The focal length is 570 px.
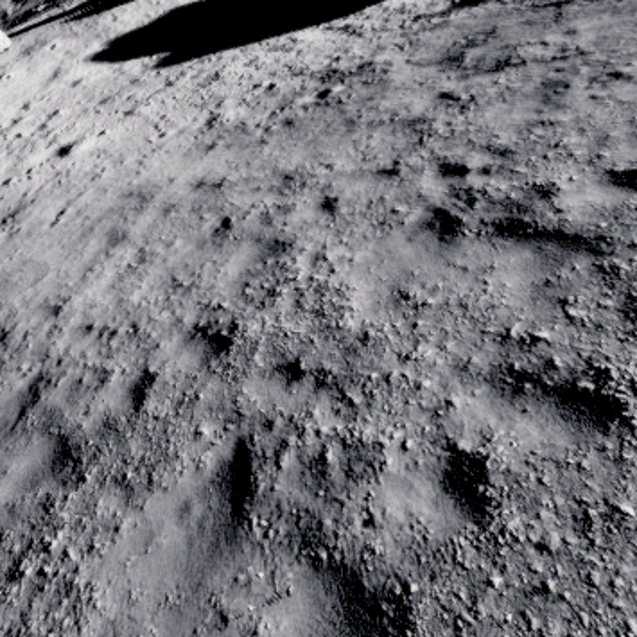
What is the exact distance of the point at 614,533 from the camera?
11.0 feet

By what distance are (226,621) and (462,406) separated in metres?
2.40

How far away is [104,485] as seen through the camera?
5551 mm

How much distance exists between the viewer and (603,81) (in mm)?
8848

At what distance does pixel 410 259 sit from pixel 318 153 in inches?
207

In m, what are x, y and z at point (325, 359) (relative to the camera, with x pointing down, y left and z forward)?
(0.43, -0.06, 5.78)

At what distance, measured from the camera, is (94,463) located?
19.3ft

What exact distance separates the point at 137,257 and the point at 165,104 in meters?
12.1

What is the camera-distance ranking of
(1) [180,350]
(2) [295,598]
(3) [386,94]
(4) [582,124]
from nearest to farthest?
(2) [295,598], (1) [180,350], (4) [582,124], (3) [386,94]

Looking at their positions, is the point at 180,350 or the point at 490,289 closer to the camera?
the point at 490,289

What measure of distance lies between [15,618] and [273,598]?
7.99ft

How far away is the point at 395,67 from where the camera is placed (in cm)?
1481

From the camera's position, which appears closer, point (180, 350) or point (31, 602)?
point (31, 602)

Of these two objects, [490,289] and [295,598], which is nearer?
[295,598]

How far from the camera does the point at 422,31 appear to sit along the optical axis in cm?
1749

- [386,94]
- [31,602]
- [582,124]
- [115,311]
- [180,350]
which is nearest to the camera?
[31,602]

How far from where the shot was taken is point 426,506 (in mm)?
3998

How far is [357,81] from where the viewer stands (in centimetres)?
1492

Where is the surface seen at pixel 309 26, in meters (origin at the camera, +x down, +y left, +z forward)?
(-12.42, 0.43, 25.55)

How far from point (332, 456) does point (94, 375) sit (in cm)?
404

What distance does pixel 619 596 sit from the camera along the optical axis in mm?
3075

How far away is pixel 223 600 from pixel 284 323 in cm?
328

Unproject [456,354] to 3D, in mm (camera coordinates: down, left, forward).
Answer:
(333, -1219, 5123)
